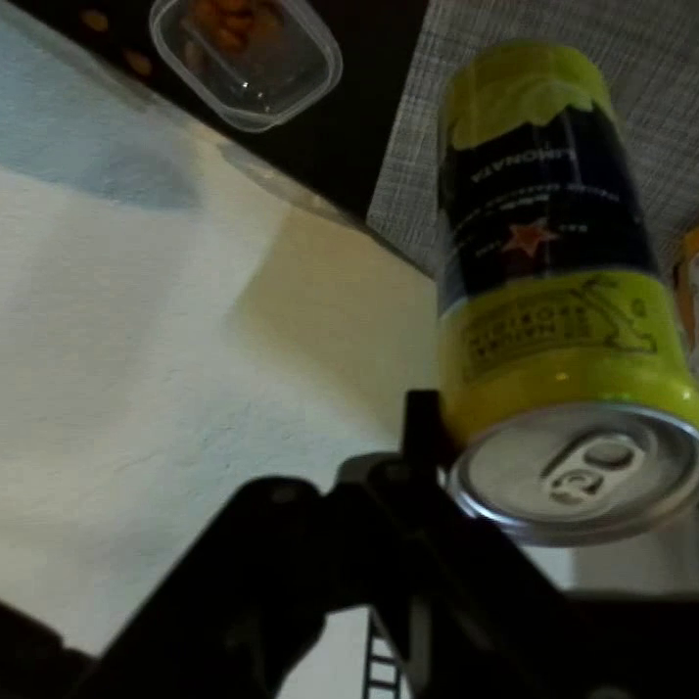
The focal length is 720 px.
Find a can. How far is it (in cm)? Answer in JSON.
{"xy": [573, 399], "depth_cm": 13.1}
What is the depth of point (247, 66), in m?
0.438
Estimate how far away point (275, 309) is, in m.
0.456
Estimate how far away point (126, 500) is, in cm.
37.2
